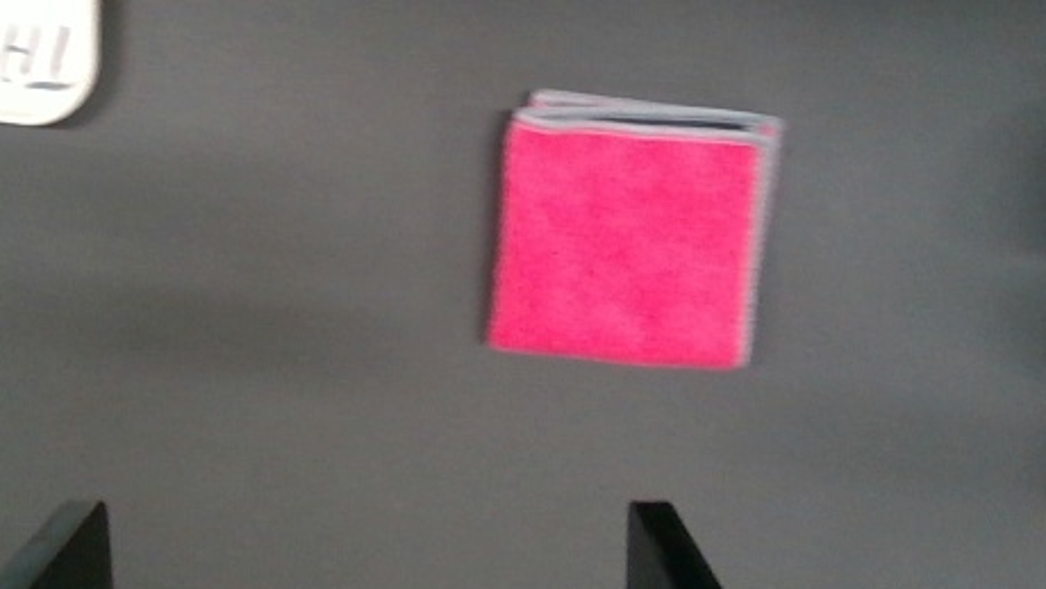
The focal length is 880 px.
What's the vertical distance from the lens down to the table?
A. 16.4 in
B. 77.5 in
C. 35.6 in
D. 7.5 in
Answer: A. 16.4 in
